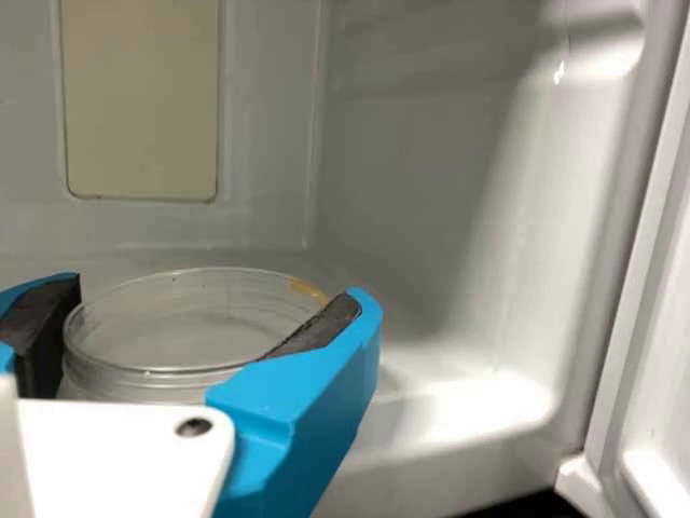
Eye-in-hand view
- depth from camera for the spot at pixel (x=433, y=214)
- Roughly 25.4 cm
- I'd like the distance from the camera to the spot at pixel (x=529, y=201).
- Roughly 18.8 cm
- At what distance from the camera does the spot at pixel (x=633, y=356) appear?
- Roughly 16.5 cm
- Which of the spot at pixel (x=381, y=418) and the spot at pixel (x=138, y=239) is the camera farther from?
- The spot at pixel (x=138, y=239)
